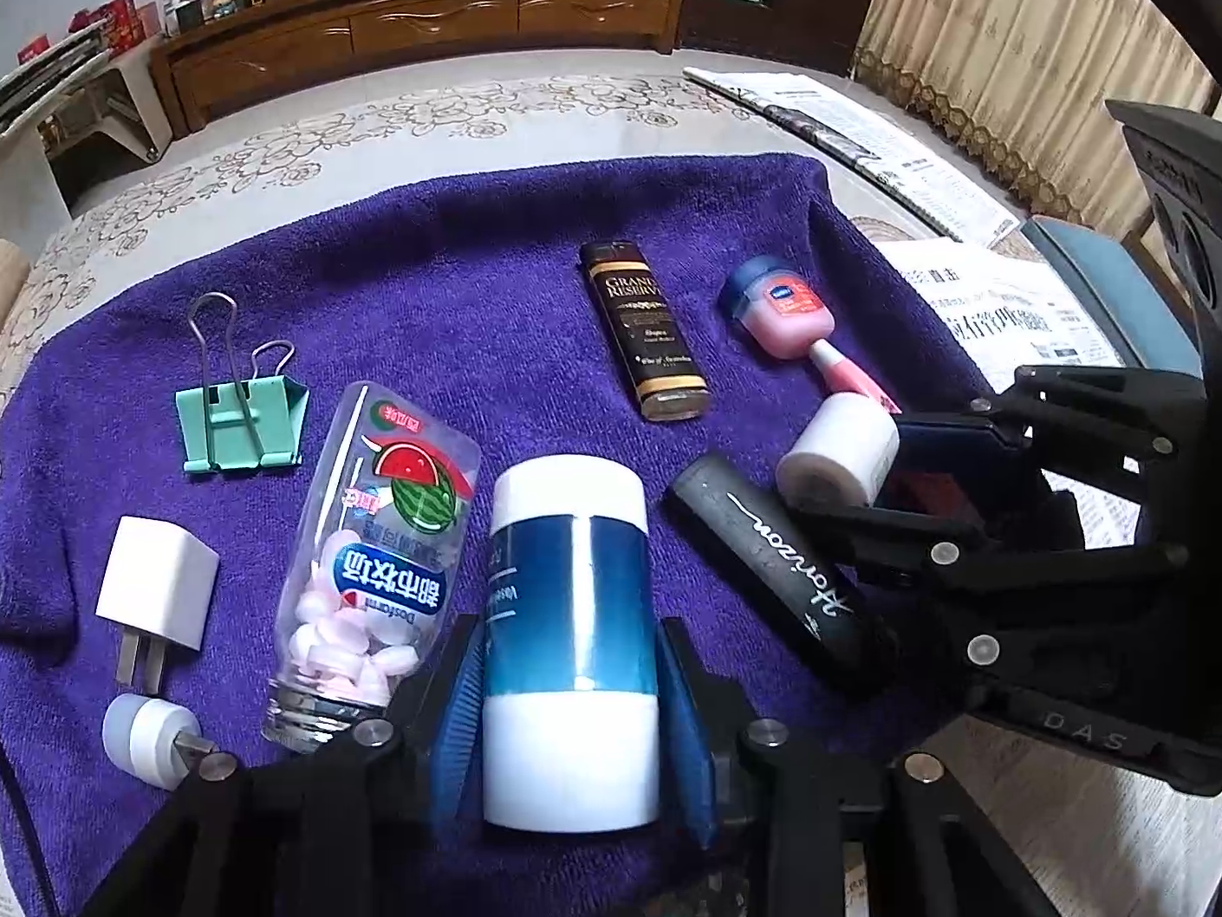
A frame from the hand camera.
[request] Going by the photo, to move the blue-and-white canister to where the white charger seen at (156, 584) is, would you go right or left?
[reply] left
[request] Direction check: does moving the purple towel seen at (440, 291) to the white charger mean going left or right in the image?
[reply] left
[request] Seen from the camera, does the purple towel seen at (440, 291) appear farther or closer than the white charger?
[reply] farther
